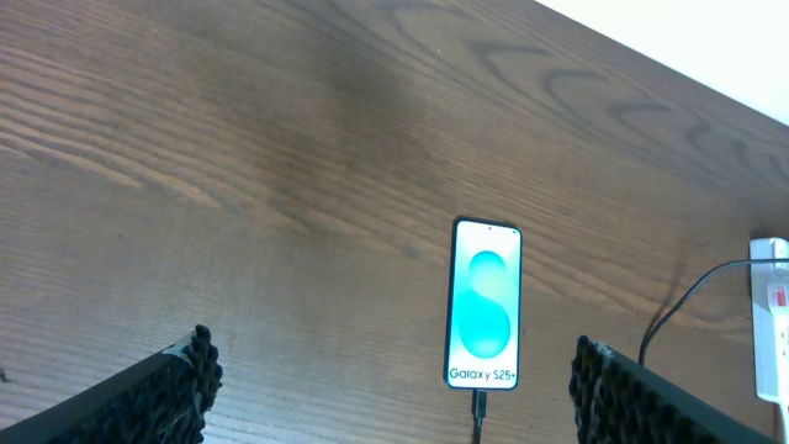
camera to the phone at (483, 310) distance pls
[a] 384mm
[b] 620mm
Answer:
a
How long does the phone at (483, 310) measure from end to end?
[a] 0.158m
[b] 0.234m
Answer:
a
